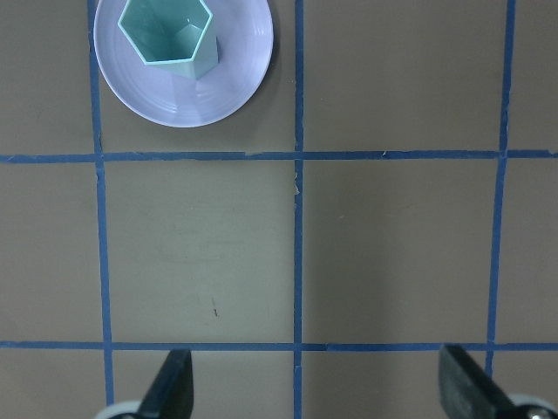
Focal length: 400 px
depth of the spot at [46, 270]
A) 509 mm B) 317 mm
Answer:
A
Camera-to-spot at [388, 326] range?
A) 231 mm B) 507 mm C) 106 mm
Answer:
B
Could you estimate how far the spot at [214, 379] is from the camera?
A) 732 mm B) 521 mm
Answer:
B
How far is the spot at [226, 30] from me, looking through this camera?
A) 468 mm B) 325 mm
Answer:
A
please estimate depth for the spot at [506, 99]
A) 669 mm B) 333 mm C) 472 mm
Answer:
C
